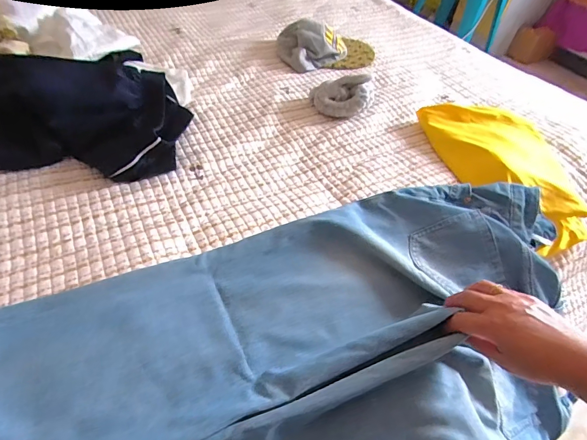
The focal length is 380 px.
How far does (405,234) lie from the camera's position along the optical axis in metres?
0.545

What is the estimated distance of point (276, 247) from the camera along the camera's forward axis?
492mm

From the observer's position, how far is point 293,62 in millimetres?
894

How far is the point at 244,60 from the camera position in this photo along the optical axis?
910 millimetres

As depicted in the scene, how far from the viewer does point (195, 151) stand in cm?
65.5

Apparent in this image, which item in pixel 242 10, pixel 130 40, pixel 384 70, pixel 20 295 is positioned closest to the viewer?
pixel 20 295

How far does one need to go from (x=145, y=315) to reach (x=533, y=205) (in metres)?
0.554

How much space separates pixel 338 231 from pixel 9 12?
0.733m

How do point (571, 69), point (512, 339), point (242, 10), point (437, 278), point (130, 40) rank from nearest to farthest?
point (512, 339)
point (437, 278)
point (130, 40)
point (242, 10)
point (571, 69)

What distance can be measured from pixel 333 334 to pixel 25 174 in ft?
1.683

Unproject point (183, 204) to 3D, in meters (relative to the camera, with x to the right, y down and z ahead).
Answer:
(-0.164, -0.023, 0.561)

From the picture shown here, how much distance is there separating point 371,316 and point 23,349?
1.236ft

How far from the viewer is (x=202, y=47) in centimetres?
94.1

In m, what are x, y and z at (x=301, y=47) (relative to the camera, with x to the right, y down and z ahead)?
(0.018, -0.410, 0.895)

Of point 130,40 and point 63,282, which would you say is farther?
point 130,40

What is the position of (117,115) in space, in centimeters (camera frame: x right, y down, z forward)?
(-27.4, -16.2, 58.6)

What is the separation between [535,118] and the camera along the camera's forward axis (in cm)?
79.8

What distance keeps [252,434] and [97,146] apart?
478 millimetres

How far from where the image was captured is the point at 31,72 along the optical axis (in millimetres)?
541

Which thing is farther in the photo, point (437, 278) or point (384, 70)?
point (384, 70)

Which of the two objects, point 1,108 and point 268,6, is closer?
point 1,108

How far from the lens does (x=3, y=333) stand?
380 millimetres

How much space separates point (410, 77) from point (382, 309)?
655 mm
